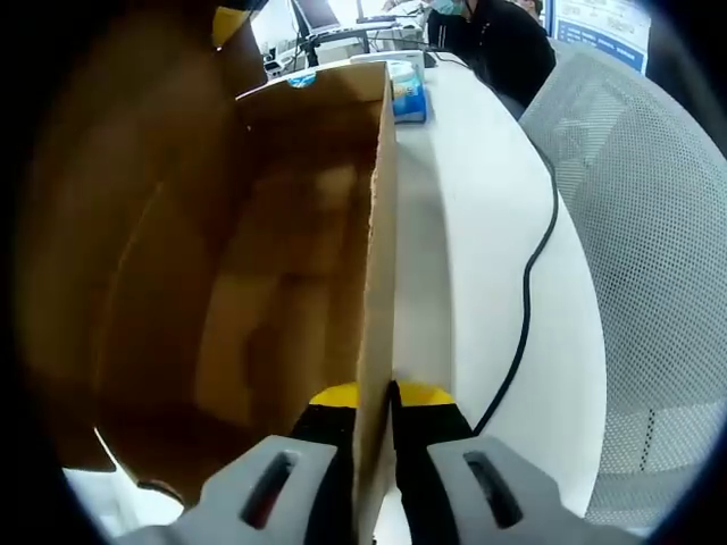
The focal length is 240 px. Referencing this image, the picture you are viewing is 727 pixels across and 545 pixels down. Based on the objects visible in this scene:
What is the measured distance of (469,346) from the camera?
0.124 m

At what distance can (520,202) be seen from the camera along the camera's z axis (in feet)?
0.536

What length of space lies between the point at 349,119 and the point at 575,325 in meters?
0.249

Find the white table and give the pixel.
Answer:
[489,227]

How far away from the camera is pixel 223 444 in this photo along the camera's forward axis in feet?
0.364

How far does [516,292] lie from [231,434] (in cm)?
21.3

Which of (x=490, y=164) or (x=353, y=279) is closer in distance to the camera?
(x=353, y=279)

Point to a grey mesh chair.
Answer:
(648, 227)

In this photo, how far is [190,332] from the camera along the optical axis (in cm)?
13.6

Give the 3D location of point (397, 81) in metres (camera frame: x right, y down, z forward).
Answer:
(0.021, -0.209, 0.193)

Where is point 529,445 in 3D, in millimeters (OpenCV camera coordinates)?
(87, 97, 90)

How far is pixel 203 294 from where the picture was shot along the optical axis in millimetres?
154

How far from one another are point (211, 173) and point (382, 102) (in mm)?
161

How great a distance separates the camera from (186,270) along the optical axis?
138 millimetres

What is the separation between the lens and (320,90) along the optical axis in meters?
0.161

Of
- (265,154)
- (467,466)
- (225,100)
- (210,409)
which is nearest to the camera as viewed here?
(467,466)

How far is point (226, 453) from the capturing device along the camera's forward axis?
0.108 m

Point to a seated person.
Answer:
[500, 40]

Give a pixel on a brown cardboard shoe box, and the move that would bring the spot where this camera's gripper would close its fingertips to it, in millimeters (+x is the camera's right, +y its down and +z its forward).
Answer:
(284, 284), offset (-62, -45, 33)

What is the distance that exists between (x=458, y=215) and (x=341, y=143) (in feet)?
0.450

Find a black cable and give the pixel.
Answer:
[526, 294]

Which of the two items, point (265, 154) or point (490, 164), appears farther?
point (265, 154)
